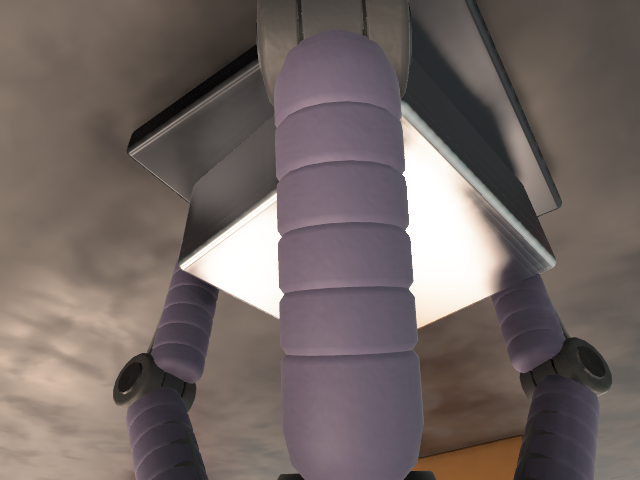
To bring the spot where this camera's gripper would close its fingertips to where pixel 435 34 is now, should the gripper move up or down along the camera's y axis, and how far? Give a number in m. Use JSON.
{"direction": "up", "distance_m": 0.026}

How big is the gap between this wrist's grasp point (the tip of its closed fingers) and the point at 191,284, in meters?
0.052

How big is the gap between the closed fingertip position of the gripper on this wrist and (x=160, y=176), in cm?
5.0

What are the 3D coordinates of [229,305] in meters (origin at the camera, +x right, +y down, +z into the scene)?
(-0.037, 0.026, 0.199)

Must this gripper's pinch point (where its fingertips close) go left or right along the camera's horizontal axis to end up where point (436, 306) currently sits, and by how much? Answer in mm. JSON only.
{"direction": "right", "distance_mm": 25}

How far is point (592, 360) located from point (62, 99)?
145 millimetres

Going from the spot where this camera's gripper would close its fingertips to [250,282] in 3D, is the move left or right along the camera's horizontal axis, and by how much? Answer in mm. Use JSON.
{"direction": "left", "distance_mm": 23}

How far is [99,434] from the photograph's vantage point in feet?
0.986

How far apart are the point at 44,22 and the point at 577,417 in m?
0.145

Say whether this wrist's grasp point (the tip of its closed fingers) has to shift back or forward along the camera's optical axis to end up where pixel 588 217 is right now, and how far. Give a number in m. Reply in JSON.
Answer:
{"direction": "forward", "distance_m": 0.034}

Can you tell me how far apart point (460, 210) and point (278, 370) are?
16.5cm

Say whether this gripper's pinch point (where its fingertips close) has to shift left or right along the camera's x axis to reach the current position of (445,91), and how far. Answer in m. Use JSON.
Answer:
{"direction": "right", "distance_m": 0.023}

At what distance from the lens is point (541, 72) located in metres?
0.124

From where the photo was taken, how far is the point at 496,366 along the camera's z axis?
247mm

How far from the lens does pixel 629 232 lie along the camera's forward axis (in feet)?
0.565

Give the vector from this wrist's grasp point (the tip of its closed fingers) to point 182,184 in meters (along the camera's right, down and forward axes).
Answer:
(-0.044, 0.002, 0.004)

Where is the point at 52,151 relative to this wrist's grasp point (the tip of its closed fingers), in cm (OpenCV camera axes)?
(-8.2, -0.7, 0.7)

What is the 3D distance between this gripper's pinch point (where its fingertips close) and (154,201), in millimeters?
63

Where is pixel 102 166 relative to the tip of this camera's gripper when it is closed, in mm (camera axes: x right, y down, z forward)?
(-70, -4, 11)

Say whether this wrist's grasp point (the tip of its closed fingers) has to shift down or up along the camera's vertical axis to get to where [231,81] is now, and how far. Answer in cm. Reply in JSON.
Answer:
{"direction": "up", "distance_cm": 1.9}
